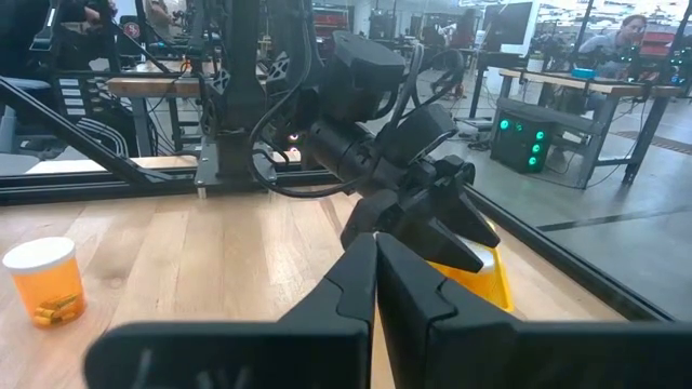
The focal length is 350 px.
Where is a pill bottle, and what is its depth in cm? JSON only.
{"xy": [39, 263], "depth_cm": 27.1}
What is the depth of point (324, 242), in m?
0.445
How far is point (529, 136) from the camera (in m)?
3.358
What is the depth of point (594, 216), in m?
2.615
